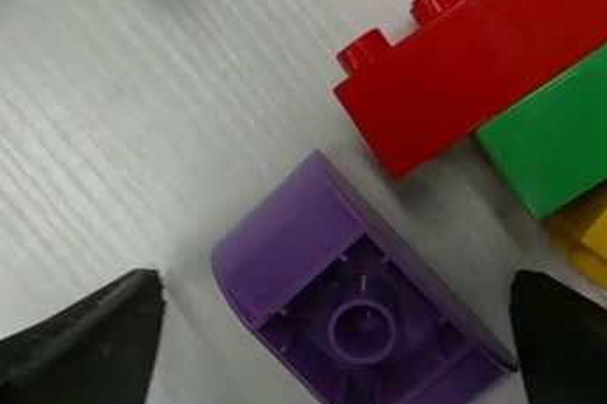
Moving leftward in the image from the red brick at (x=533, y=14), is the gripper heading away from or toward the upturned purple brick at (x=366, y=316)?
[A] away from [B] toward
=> [B] toward
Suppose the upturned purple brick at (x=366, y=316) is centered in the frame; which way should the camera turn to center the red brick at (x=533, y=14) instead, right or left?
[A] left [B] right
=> [B] right
